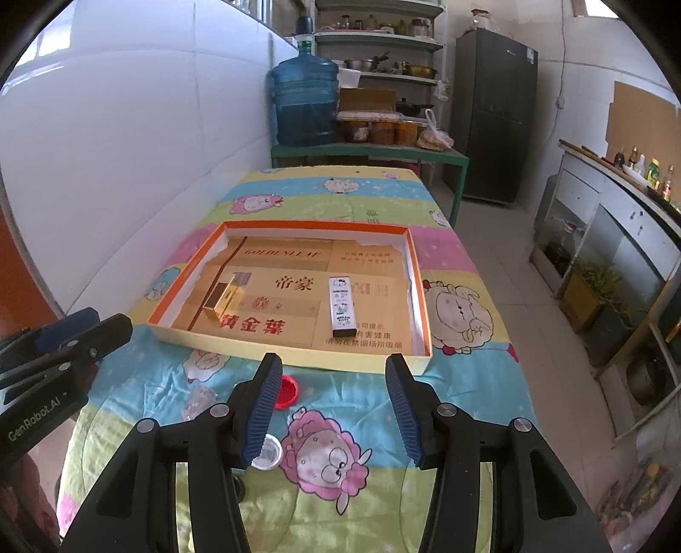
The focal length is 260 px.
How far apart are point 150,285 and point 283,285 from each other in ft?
0.78

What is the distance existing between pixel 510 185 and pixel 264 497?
2.40m

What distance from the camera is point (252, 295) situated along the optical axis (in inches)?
12.24

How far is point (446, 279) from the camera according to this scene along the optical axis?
13.37 inches

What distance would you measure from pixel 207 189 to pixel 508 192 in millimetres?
2216

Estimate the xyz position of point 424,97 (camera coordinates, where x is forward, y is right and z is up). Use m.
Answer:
(1.691, 0.759, 1.646)

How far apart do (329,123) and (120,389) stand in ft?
3.53

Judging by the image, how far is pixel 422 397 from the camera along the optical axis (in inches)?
3.31

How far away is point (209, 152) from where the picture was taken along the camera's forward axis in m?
0.49

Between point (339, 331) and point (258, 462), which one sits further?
point (339, 331)

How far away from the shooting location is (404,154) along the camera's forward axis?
0.91 m

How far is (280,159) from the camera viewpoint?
0.98 metres

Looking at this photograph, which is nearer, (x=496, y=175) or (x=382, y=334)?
(x=382, y=334)

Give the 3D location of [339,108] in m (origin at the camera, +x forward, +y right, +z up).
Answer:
(0.915, 0.014, 0.769)

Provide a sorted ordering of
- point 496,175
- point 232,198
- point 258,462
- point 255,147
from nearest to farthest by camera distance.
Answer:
point 258,462, point 232,198, point 255,147, point 496,175

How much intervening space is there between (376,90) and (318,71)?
272mm

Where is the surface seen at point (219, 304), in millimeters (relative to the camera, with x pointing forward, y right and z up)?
(283, -134, -16)

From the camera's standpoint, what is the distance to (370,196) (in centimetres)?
54.2

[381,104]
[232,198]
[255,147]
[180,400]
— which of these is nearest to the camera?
[180,400]

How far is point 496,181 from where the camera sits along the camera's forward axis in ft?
5.58

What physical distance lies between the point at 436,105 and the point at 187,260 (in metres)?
2.11

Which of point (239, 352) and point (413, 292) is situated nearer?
point (239, 352)

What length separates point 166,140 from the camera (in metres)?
0.34
